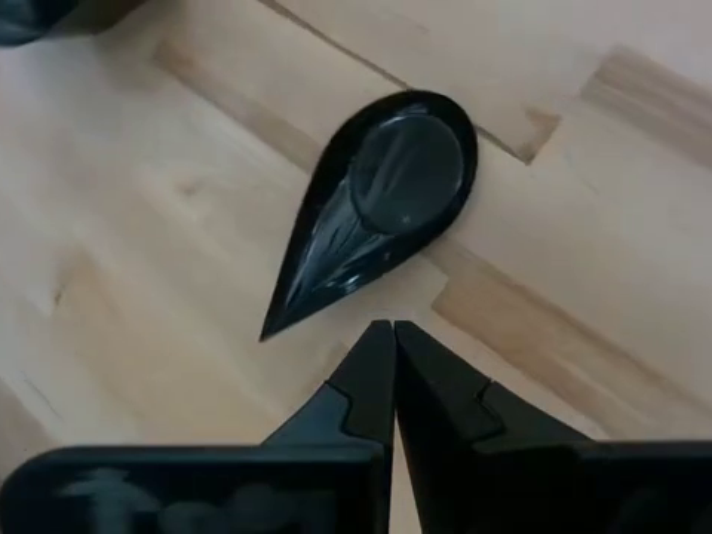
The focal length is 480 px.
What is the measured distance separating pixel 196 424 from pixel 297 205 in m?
0.103

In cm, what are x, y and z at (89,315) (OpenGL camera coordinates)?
(-12.3, -2.2, -22.2)

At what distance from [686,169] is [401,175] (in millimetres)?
83

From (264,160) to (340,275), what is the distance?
6.0 cm

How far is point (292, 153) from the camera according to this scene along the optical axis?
18.2 cm

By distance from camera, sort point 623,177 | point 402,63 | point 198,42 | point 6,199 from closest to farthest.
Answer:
point 623,177
point 402,63
point 198,42
point 6,199

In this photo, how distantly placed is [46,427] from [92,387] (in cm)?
3.9

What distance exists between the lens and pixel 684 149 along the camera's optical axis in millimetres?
139

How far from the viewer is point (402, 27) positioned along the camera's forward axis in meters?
0.165

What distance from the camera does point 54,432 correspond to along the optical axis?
0.234 meters

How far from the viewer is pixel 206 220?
197mm

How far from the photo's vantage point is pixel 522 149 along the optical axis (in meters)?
0.154

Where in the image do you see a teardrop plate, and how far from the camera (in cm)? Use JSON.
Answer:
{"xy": [381, 200], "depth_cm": 15.7}

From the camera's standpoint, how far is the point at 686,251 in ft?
0.459

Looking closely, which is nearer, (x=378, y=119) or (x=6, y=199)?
(x=378, y=119)

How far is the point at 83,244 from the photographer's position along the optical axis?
8.71 inches

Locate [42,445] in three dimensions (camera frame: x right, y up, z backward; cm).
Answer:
(-15.5, -8.8, -23.8)

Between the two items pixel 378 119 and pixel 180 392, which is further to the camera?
pixel 180 392
